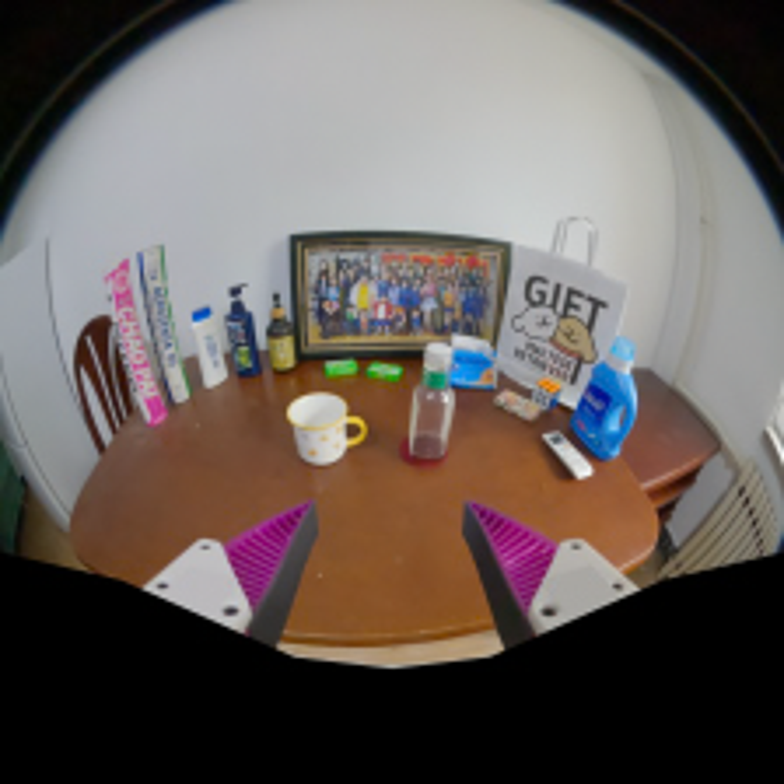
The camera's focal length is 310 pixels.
Exchanging the white mug at (323,428) with the blue jug at (607,400), does the white mug at (323,428) travel toward the image's right or left side? right
If you trim the photo inward from its right edge, which gets cut off first, the white mug at (323,428) or the blue jug at (607,400)? the blue jug
If this image were projected onto a see-through screen, is the remote at (568,453) on the left or right for viewers on the projector's side? right
